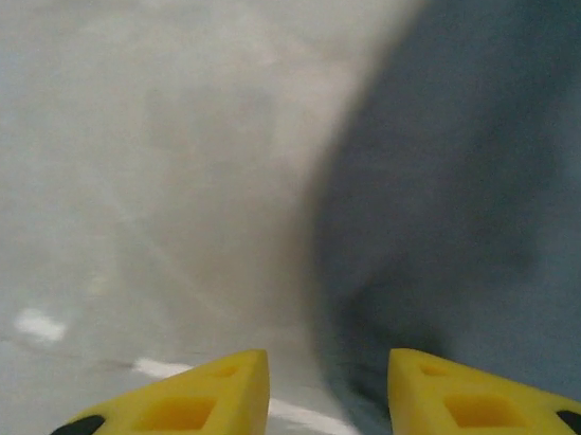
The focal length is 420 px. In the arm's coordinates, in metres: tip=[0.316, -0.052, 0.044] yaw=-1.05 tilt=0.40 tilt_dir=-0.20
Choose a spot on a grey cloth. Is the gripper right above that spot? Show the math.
Grey cloth: pixel (492, 238)
Going straight down, the gripper lands at: (301, 321)
Offset right in the picture ≈ 0.061 m
Offset up in the picture ≈ 0.020 m
Picture right, in the arm's axes = (cos(yaw), sin(yaw)) = (cos(-1.05), sin(-1.05)) = (0.498, -0.867)
Picture up, in the arm's axes = (-sin(yaw), cos(yaw)) = (0.867, 0.498)
Move = offset right × picture right + offset up × picture up = 0.061 × (0.498, -0.867) + 0.020 × (0.867, 0.498) = (0.048, -0.043) m
Goal = tip + move = (0.316, -0.052) + (0.048, -0.043) = (0.364, -0.095) m
Distance to move = √(0.048² + (-0.043)²) = 0.064 m
Lined up (within 0.02 m)? 0.064 ≥ 0.02, so no
